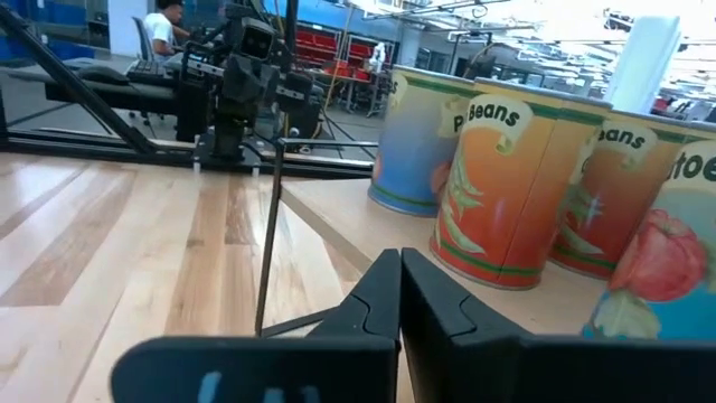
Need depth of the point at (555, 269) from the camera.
Roughly 22.7 cm.
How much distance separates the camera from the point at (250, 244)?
Roughly 46.6 cm.
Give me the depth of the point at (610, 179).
Roughly 20.5 cm.
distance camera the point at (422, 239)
Roughly 23.0 cm.
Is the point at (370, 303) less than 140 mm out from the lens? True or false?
True.
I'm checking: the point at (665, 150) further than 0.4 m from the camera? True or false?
False.
